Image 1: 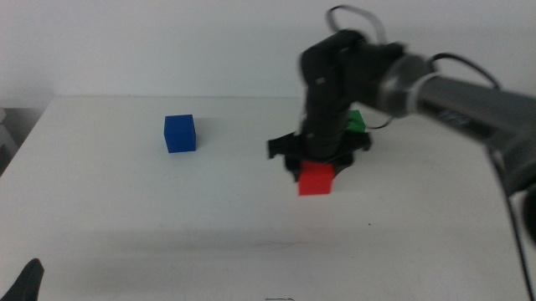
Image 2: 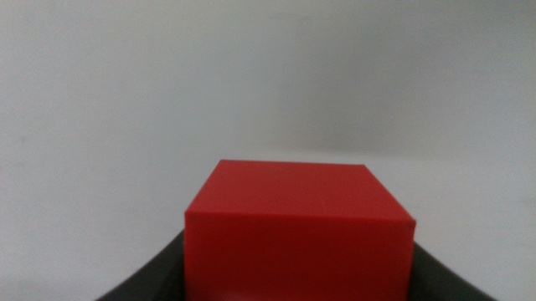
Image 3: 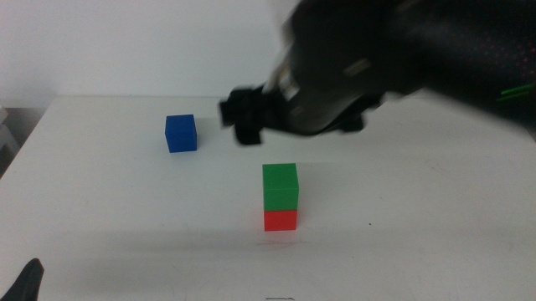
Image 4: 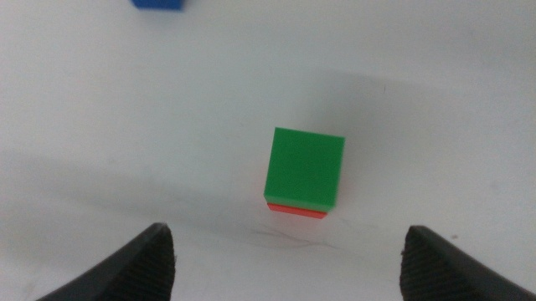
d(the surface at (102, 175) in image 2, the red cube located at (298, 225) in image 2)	127 mm
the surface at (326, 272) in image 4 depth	349 mm
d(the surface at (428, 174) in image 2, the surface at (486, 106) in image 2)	40 mm
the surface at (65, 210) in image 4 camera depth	381 mm
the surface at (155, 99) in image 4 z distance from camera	403 mm
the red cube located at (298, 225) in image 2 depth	88 mm
